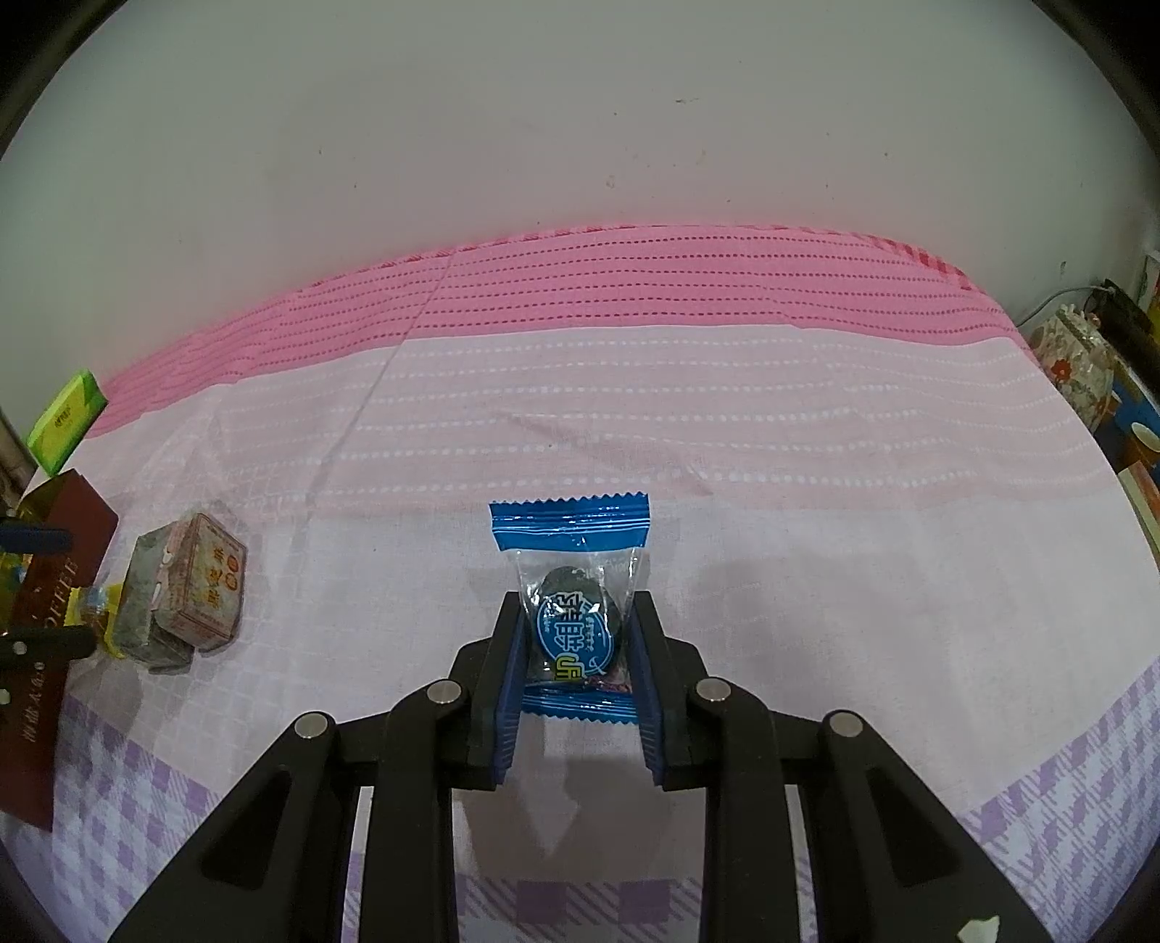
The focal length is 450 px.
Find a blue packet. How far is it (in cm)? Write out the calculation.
Position in the image: (578, 551)
Opposite edges: (569, 499), (583, 718)
Size in the image = √((583 − 569)² + (718 − 499)²) = 219 px
Actual size ≈ 5.8 cm
Distance from the camera = focal length × actual size / size in the image = 450 × 5.8 / 219 = 11.9 cm
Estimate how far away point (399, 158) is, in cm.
21.8
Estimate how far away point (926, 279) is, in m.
0.231
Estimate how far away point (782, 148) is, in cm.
22.3
